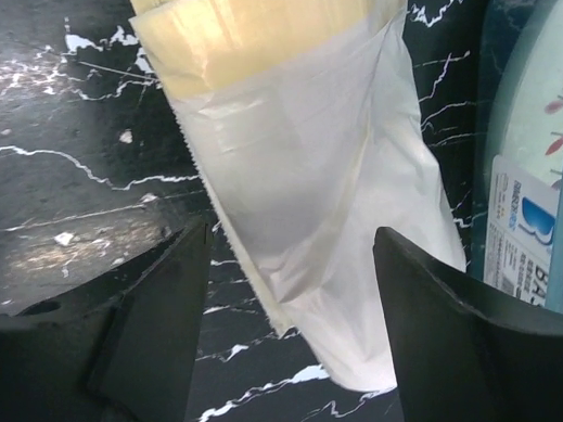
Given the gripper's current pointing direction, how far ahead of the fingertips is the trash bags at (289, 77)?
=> 2.1 cm forward.
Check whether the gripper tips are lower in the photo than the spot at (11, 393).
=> No.
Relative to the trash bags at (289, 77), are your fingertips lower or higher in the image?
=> Lower.
